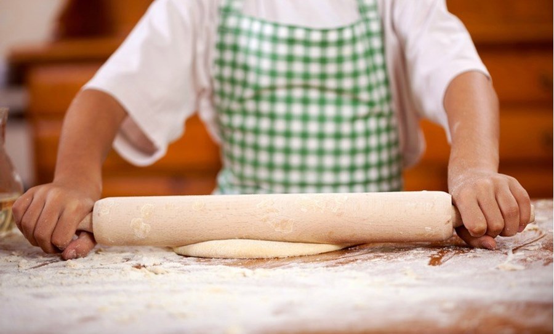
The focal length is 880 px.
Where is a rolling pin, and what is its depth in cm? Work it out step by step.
Position in the image: (275, 219)
Edges: (81, 222), (533, 219)
Size in the image = √((533 - 81)² + (222 - 219)²) = 452 px
True size ≈ 41.2 cm
Depth = focal length · true size / size in the image = 880 · 41.2 / 452 = 80.2 cm
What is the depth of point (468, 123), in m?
0.905
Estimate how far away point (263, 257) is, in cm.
79.1
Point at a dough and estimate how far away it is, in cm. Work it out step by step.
Position in the image: (254, 248)
Edges: (173, 250), (353, 245)
Size in the image = √((353 - 173)² + (250 - 245)²) = 180 px
True size ≈ 16.3 cm
Depth = focal length · true size / size in the image = 880 · 16.3 / 180 = 79.7 cm
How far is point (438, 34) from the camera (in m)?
1.025
